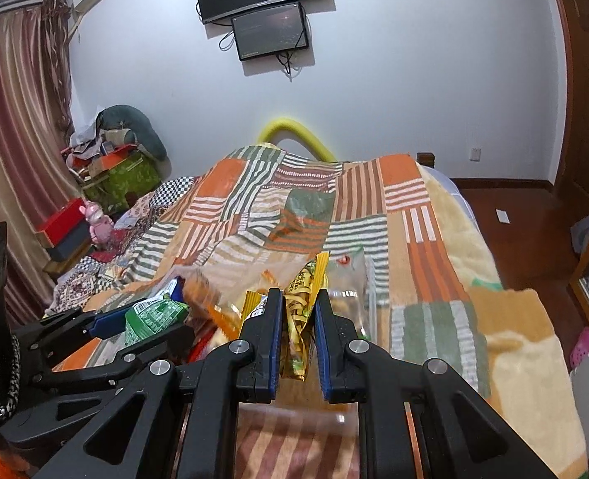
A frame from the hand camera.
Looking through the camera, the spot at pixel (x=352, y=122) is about 135 cm away.
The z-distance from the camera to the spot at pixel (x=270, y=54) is 111 cm.
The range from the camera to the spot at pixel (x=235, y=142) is 151 cm.
